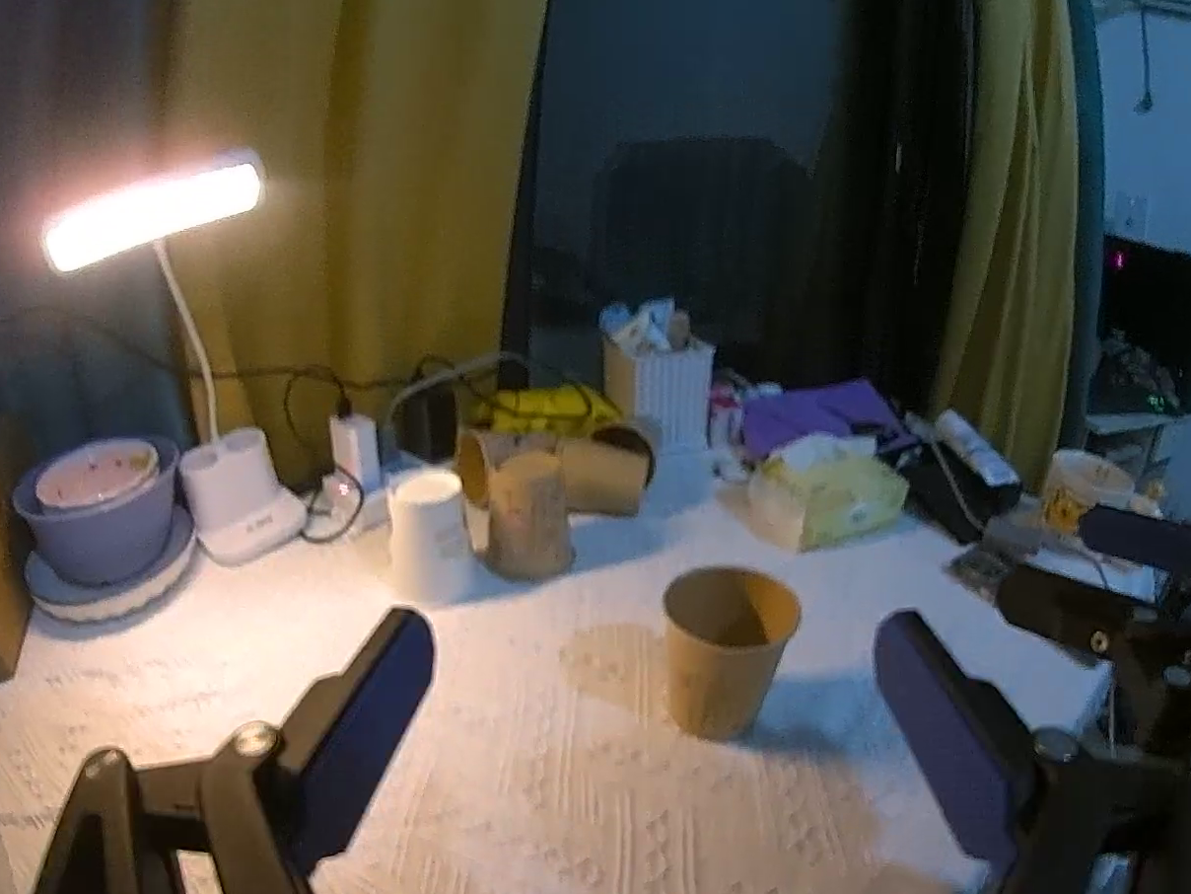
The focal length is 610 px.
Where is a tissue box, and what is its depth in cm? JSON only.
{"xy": [656, 386], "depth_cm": 63.4}
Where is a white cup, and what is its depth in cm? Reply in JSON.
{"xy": [432, 556], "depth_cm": 39.7}
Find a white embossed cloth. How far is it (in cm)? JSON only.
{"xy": [552, 862], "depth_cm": 23.5}
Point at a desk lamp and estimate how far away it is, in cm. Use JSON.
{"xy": [240, 501], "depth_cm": 43.9}
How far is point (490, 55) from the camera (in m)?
0.436
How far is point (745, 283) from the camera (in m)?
1.038
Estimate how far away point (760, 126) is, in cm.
93.5
